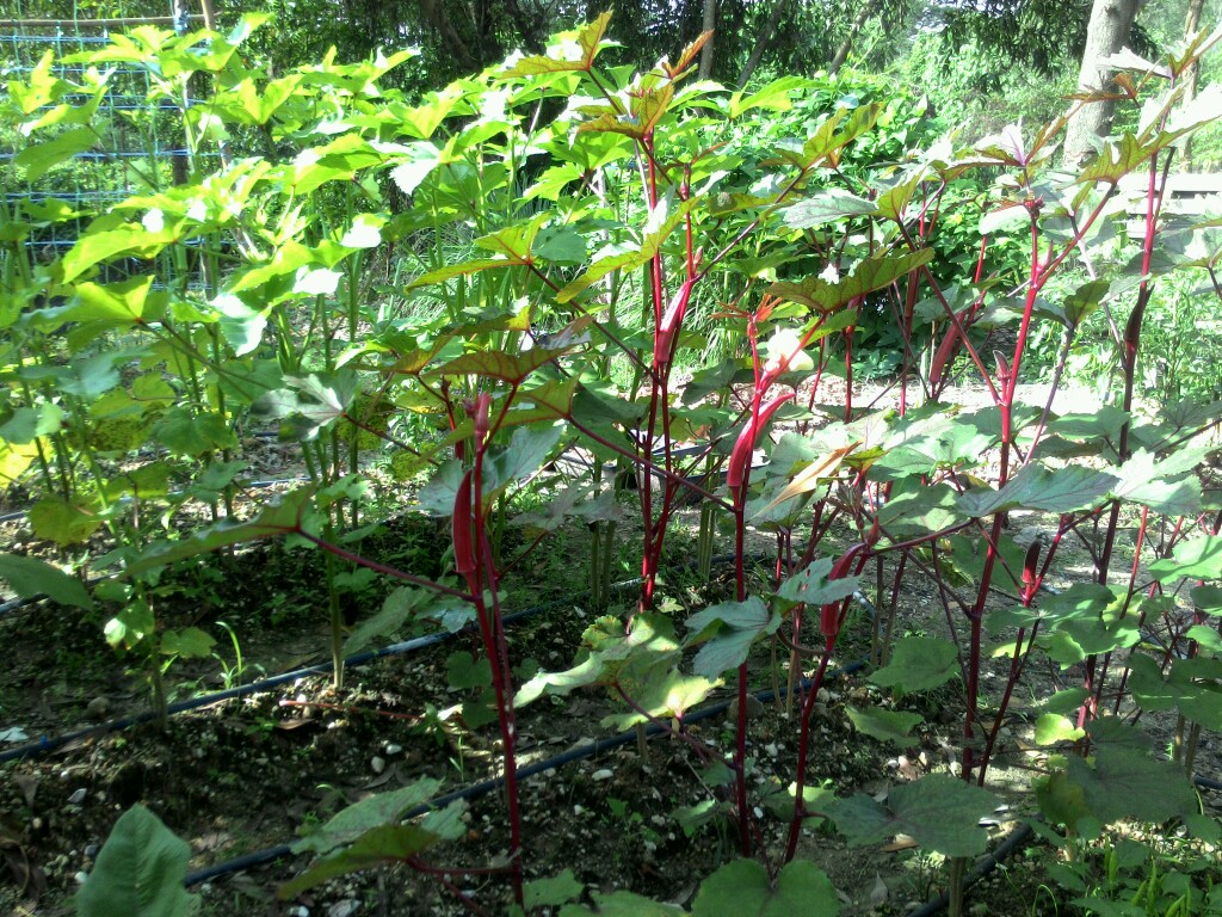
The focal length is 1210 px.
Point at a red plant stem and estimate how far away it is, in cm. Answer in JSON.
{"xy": [998, 519], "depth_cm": 167.5}
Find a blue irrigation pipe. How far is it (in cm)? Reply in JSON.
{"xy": [520, 771], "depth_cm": 202.9}
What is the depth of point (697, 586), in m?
2.736
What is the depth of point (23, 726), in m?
2.119
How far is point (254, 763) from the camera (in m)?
2.069
